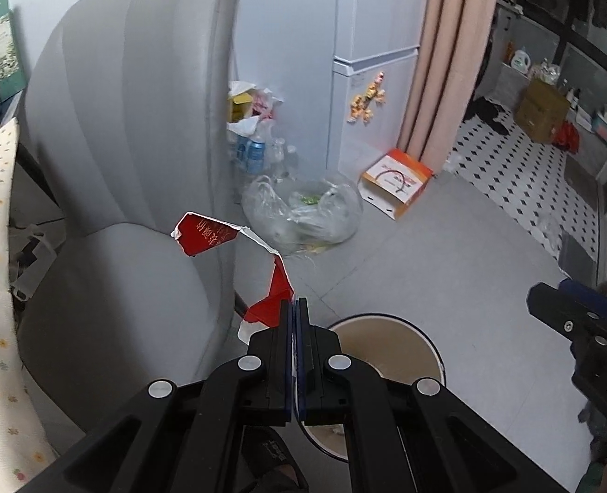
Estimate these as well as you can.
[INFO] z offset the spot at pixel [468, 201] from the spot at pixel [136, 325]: 77.2 cm
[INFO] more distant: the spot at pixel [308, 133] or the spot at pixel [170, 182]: the spot at pixel [308, 133]
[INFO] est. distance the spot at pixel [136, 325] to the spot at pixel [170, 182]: 24.0 cm
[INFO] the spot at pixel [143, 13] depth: 23.0 cm
